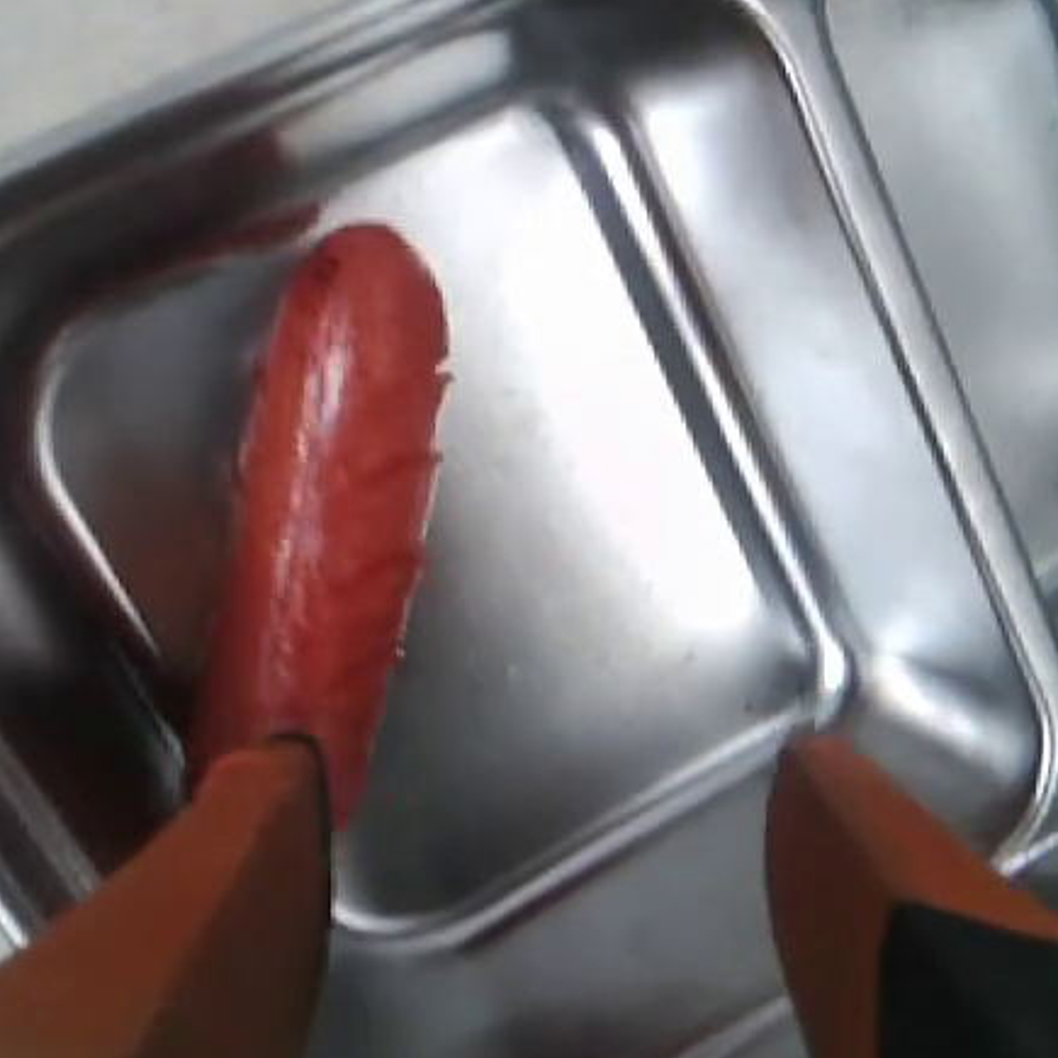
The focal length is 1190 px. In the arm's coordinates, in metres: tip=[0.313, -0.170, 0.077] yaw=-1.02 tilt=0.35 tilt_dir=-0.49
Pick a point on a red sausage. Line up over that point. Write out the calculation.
Red sausage: at (339, 456)
Where the gripper would land: (401, 611)
Error right in the picture ≈ -0.012 m
Error up in the picture ≈ 0.030 m
Picture right, in the arm's axes = (cos(yaw), sin(yaw)) = (cos(-1.02), sin(-1.02)) = (0.523, -0.852)
Picture up, in the arm's axes = (-sin(yaw), cos(yaw)) = (0.852, 0.523)
Move = error right × picture right + error up × picture up = -0.012 × (0.523, -0.852) + 0.030 × (0.852, 0.523) = (0.019, 0.026) m
New position = tip + move = (0.313, -0.170) + (0.019, 0.026) = (0.332, -0.144) m
Length of the move = √(0.019² + 0.026²) = 0.032 m
Already lined up (within 0.02 m)? 0.032 ≥ 0.02, so no
